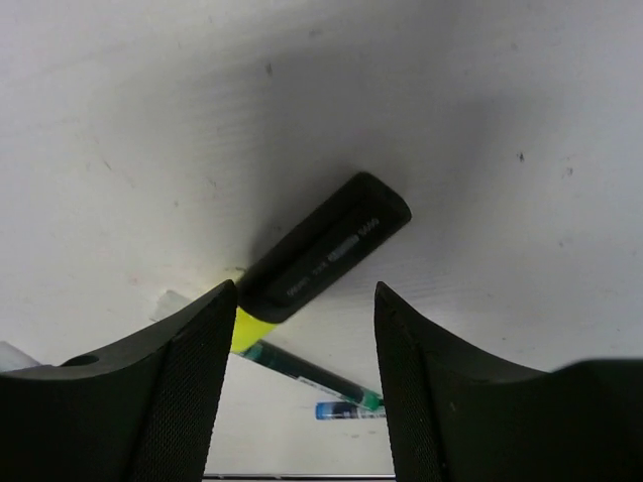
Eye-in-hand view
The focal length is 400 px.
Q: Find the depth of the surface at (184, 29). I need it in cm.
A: 9.9 cm.
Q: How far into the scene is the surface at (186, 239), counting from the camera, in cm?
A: 15.3 cm.
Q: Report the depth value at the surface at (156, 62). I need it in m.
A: 0.105 m.
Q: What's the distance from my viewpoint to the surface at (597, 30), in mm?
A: 92 mm.
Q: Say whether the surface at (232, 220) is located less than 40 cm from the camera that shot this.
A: Yes.
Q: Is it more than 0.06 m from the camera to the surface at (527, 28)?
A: Yes.
